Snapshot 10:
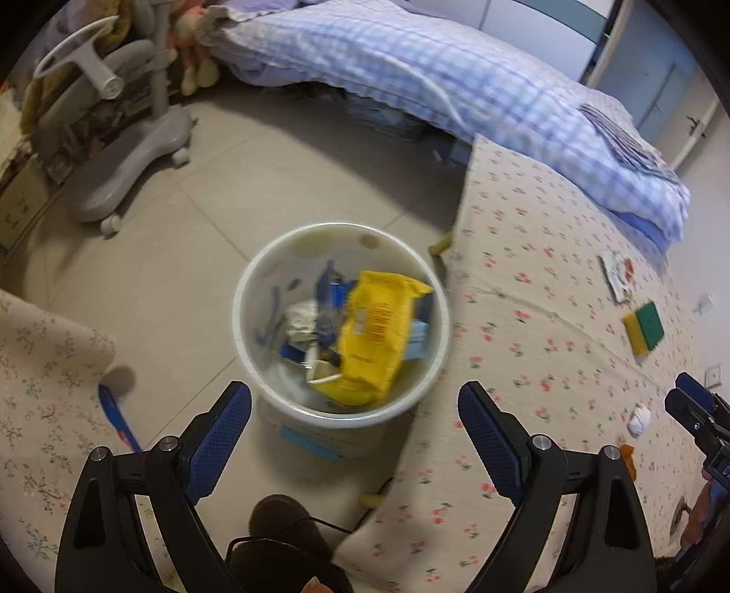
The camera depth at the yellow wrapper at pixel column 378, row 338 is two hundred twenty-four millimetres.
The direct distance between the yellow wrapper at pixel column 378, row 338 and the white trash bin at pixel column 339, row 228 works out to one hundred twelve millimetres.
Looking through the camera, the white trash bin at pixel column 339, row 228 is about two hundred sixty-two millimetres away.
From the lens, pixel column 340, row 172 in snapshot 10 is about seven hundred twenty millimetres away.
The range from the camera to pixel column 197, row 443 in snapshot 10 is sixty-one millimetres.
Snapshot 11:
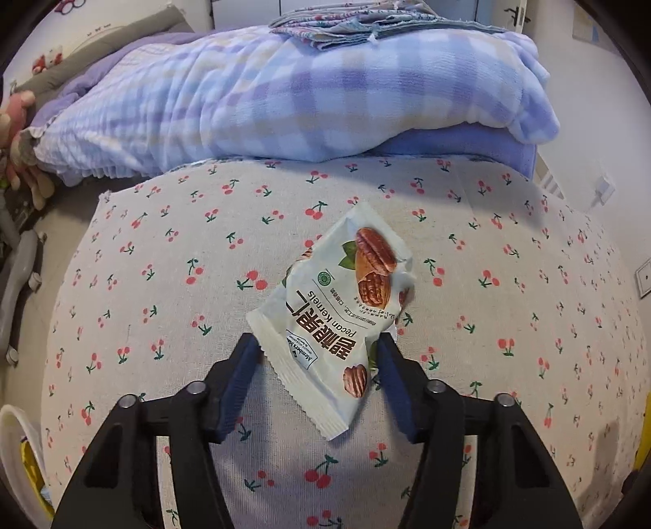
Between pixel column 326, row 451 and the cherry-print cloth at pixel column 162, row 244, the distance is one hundred sixty-seven millimetres.
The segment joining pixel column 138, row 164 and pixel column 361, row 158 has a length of three hundred forty-seven millimetres.
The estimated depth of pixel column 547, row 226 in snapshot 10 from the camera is two hundred eighty-five millimetres.
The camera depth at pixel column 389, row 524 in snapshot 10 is one hundred sixty-three millimetres.
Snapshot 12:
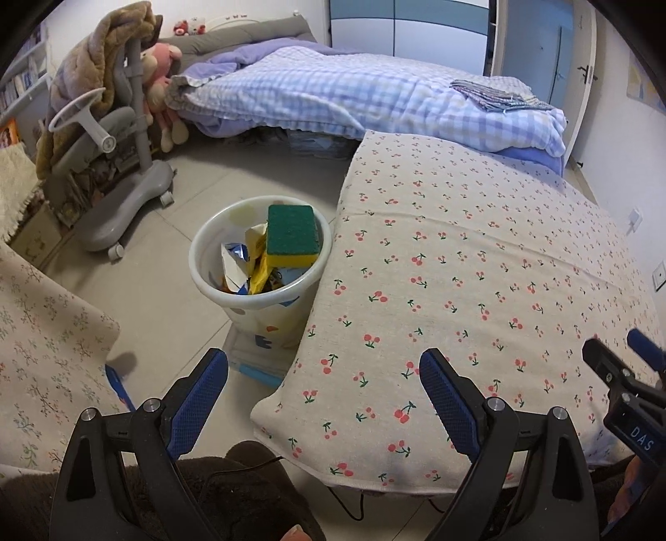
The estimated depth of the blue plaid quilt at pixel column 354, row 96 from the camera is five hundred fifty-seven millimetres.
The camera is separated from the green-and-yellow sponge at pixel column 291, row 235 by two hundred ninety millimetres.
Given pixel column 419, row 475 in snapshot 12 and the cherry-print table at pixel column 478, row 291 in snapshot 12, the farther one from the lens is the cherry-print table at pixel column 478, row 291 in snapshot 12.
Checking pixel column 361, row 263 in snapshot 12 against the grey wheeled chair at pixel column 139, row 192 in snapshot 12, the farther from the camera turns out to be the grey wheeled chair at pixel column 139, row 192 in snapshot 12.
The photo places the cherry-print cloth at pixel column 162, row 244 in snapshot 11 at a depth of one hundred fifty-six millimetres.
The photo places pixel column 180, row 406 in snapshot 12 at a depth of sixty millimetres.
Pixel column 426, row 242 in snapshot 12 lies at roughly two hundred seventy-three millimetres from the camera.
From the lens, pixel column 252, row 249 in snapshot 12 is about three hundred twenty-eight millimetres away.
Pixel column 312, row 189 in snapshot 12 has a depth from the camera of eight hundred eighty millimetres.
